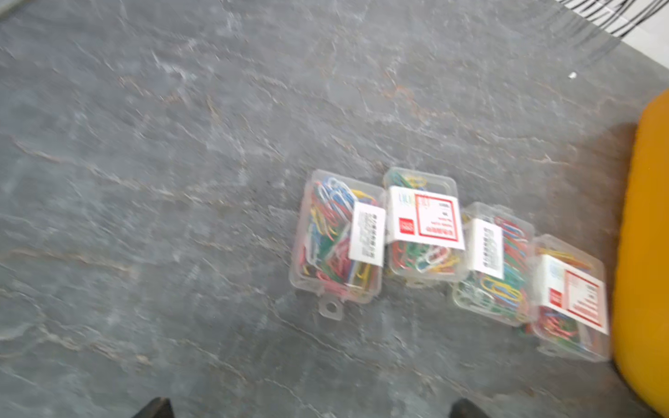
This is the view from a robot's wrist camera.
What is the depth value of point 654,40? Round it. I'd estimate 47 cm.
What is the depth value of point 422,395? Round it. I'd estimate 18 cm.
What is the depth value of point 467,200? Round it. I'd estimate 25 cm.
